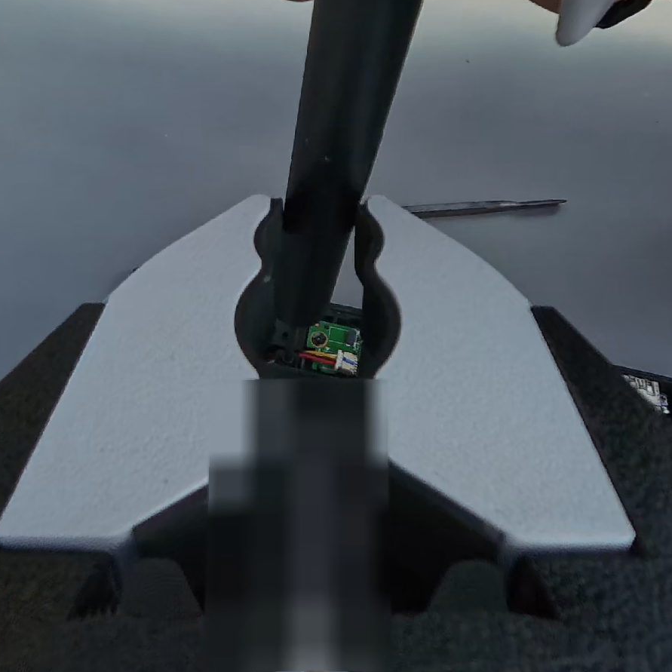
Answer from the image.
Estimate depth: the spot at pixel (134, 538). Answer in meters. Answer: 0.066 meters.
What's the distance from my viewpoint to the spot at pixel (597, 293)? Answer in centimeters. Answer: 25.8 centimeters.
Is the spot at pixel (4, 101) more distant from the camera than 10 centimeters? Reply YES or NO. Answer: YES.
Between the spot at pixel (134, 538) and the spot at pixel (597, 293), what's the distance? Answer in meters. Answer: 0.236 meters.
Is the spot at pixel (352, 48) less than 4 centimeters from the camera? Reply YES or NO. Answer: NO.
